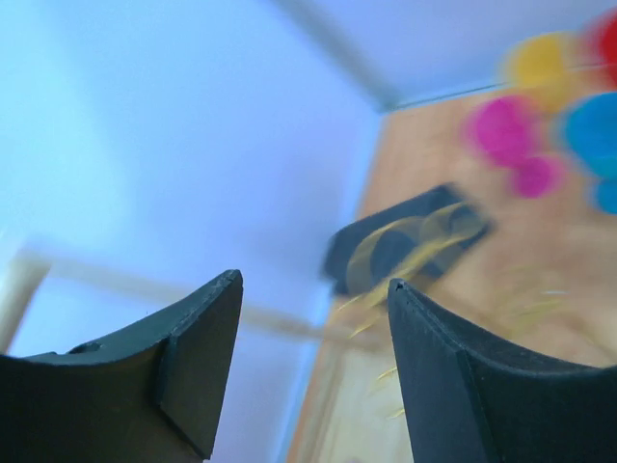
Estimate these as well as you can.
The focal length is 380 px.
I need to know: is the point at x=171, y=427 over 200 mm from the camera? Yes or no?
no
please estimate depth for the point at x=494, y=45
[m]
0.693
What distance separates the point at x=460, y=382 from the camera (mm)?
76
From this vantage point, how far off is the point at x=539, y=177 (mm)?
595
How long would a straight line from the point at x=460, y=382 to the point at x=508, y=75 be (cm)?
58.4
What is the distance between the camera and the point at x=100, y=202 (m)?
0.549
